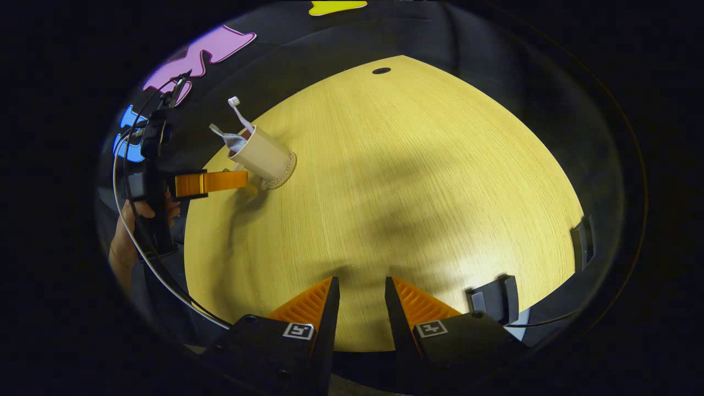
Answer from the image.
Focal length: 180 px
From where this photo was taken, how far away is point (325, 303)? Round it. Answer: 10 centimetres
From where this photo was taken, how far away is point (253, 312)? Round it. Answer: 23 centimetres
From where this photo was taken, how far away is point (222, 296)? Round it. Answer: 28 centimetres
From where this photo was taken, how far away is point (263, 274)? Round it. Answer: 25 centimetres
